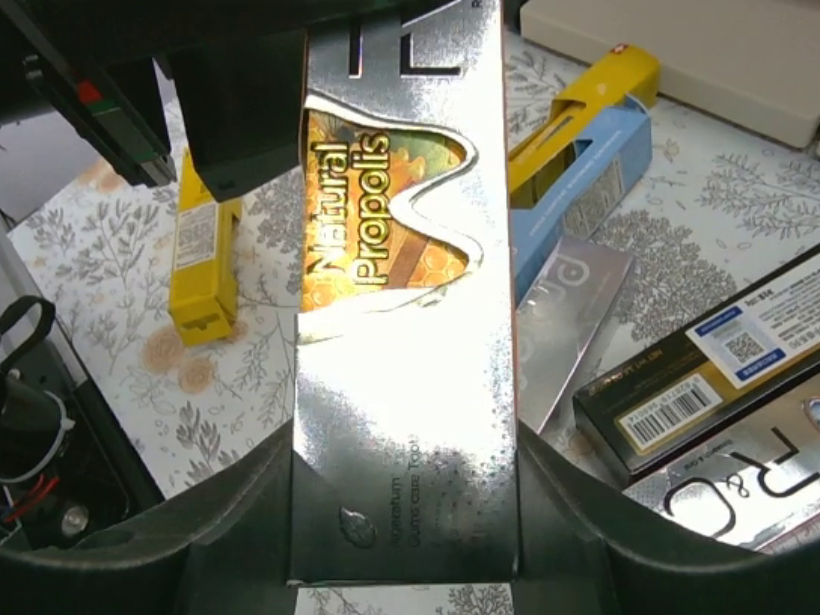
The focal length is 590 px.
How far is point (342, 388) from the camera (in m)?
0.123
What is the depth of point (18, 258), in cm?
53.3
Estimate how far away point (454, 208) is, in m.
0.130
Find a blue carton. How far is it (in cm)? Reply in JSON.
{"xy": [614, 145], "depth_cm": 34.5}
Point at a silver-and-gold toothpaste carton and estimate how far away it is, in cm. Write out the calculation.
Position in the image: (403, 481)
Edges: (303, 285), (511, 285)
Apparent size = 511 - 303 = 208 px
True size ≈ 4.5 cm
Depth = focal length · true size / apparent size = 590 · 4.5 / 208 = 12.8 cm
